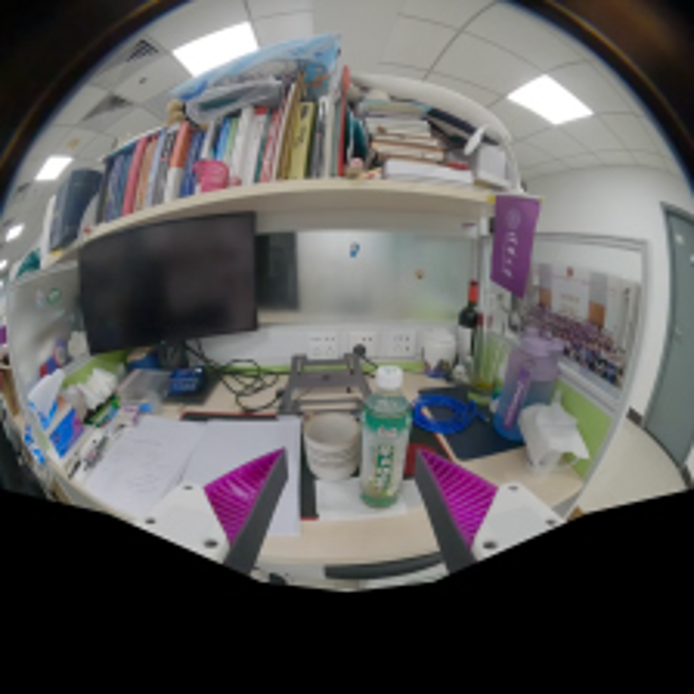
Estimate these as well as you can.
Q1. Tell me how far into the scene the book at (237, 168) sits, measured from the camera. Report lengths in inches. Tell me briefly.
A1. Maybe 17.0 in.

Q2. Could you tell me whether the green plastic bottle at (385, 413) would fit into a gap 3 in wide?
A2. Yes.

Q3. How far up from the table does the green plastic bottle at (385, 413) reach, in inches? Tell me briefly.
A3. It stands 8.5 in high.

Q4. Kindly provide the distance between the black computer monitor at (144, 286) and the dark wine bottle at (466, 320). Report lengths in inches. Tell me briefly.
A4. Estimated: 35.0 in.

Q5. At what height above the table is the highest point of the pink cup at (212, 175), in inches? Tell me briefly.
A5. Its top is 22.4 in up.

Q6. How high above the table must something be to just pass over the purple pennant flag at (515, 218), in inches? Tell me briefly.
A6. Its top is 18.5 in up.

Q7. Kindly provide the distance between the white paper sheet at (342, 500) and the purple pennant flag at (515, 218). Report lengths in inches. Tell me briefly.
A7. Around 22.9 in.

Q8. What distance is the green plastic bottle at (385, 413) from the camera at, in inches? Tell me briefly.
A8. Roughly 11.2 in from the viewpoint.

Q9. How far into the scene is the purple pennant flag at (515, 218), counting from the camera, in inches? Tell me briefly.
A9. The depth is 15.8 in.

